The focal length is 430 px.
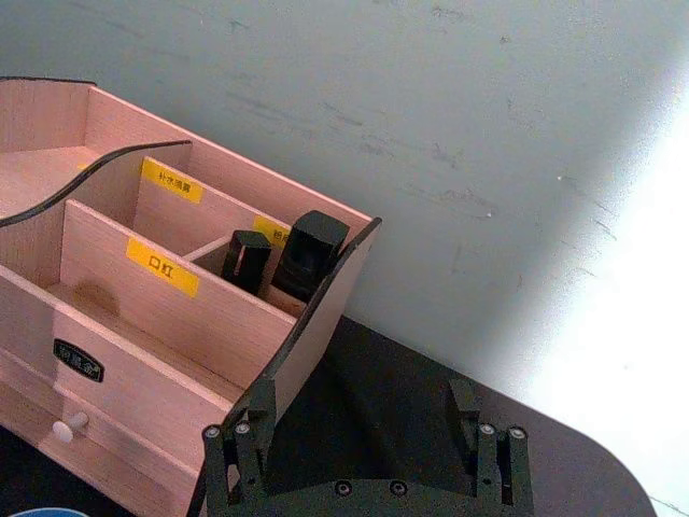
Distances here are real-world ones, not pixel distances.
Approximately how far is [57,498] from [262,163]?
0.310 meters

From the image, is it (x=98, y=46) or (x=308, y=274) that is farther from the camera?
(x=98, y=46)

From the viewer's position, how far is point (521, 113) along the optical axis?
34.4 cm

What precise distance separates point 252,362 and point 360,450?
11.4cm

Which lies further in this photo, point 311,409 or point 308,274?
point 311,409

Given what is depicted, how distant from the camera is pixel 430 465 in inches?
12.10

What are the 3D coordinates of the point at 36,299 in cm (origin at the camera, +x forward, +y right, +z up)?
(19.8, -14.4, -1.9)

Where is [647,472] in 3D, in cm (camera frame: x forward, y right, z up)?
(42.5, 30.9, -21.6)

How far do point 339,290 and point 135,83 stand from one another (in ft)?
1.087

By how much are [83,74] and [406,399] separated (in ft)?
1.523

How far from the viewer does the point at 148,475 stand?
222mm

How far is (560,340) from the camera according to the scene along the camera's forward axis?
1.321ft

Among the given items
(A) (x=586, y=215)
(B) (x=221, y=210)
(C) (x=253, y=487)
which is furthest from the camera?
(A) (x=586, y=215)

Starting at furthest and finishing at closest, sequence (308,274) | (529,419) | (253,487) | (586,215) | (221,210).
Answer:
(529,419)
(586,215)
(221,210)
(308,274)
(253,487)

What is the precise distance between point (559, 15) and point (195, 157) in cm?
29.9

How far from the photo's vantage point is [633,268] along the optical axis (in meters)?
0.362

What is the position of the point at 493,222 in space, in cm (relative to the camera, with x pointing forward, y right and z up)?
(38.1, 13.6, 3.3)

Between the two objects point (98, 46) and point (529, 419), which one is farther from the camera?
point (98, 46)

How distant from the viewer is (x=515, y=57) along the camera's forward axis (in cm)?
33.2

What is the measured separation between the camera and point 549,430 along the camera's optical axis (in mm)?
395

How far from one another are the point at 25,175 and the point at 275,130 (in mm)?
205

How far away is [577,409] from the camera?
16.63 inches

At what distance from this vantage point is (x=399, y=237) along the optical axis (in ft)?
1.349
